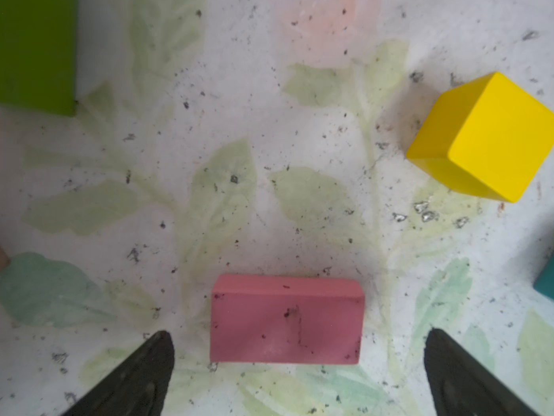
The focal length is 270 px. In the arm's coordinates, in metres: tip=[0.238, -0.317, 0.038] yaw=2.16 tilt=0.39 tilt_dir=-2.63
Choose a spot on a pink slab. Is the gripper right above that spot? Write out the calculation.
Pink slab: pixel (279, 318)
Spot straight below the gripper: (297, 331)
Offset right in the picture ≈ -0.006 m
Offset up in the picture ≈ 0.005 m
Picture right, in the arm's axes = (cos(yaw), sin(yaw)) = (cos(2.16), sin(2.16)) = (-0.556, 0.831)
Picture up, in the arm's axes = (-sin(yaw), cos(yaw)) = (-0.831, -0.556)
Move = offset right × picture right + offset up × picture up = -0.006 × (-0.556, 0.831) + 0.005 × (-0.831, -0.556) = (-0.001, -0.008) m
New position = tip + move = (0.238, -0.317) + (-0.001, -0.008) = (0.237, -0.325) m
Length of the move = √((-0.001)² + (-0.008)²) = 0.008 m
Lined up (within 0.02 m)? 0.008 < 0.02, so yes
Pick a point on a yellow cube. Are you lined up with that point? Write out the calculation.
Yellow cube: pixel (488, 135)
Spot straight below the gripper: (297, 331)
Offset right in the picture ≈ 0.061 m
Offset up in the picture ≈ 0.070 m
Picture right, in the arm's axes = (cos(yaw), sin(yaw)) = (cos(2.16), sin(2.16)) = (-0.556, 0.831)
Picture up, in the arm's axes = (-sin(yaw), cos(yaw)) = (-0.831, -0.556)
Move = offset right × picture right + offset up × picture up = 0.061 × (-0.556, 0.831) + 0.070 × (-0.831, -0.556) = (-0.092, 0.012) m
New position = tip + move = (0.238, -0.317) + (-0.092, 0.012) = (0.146, -0.305) m
Length of the move = √((-0.092)² + 0.012²) = 0.093 m
Lined up (within 0.02 m)? 0.093 ≥ 0.02, so no
